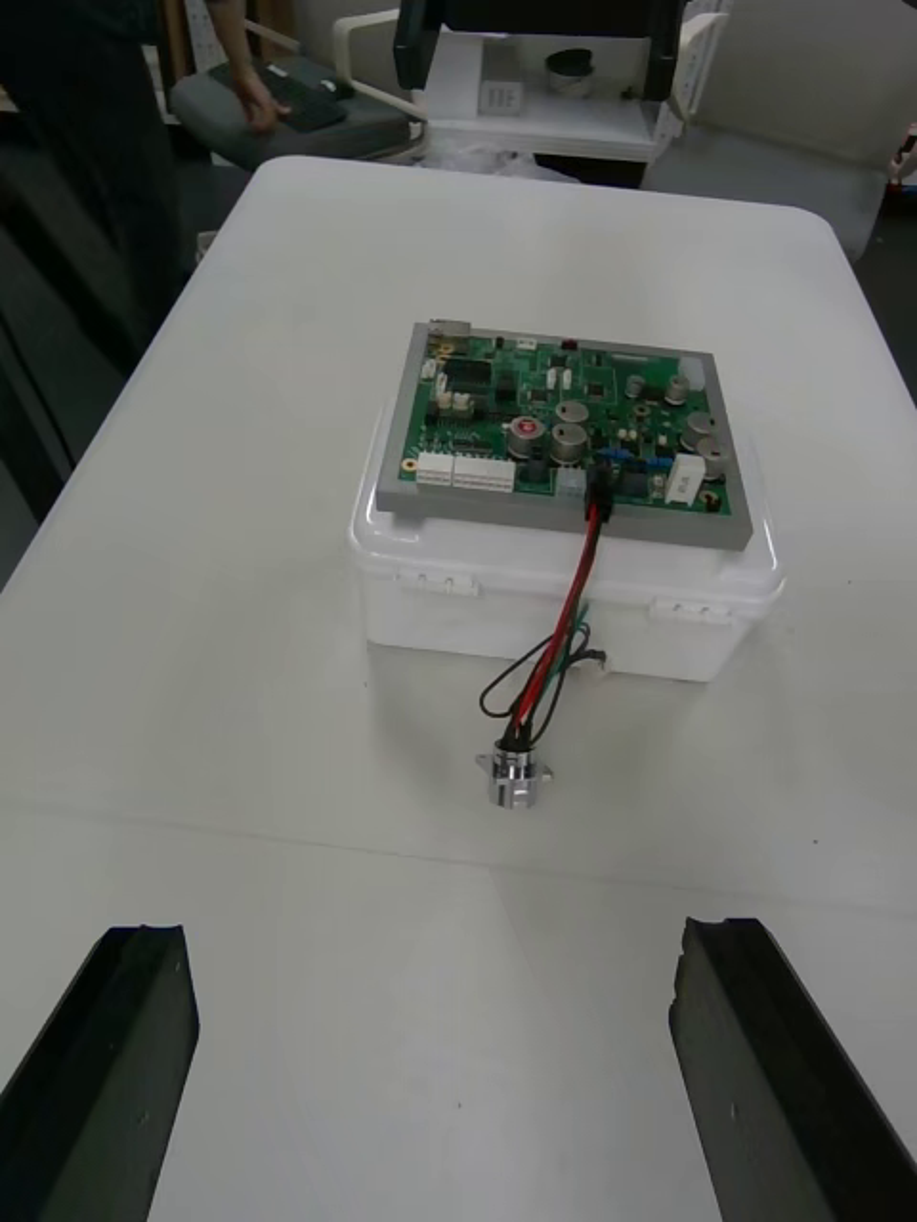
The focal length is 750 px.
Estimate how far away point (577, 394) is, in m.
0.43
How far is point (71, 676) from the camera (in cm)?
46.7
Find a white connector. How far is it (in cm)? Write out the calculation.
Pixel: (467, 472)
Opposite edges: (453, 470), (514, 477)
Apparent size = sqrt((514 - 453)^2 + (477 - 470)^2) = 61 px
Real size: about 3.1 cm
Depth = focal length * real size / apparent size = 750 * 3.1 / 61 = 38.1 cm
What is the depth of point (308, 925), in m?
0.39
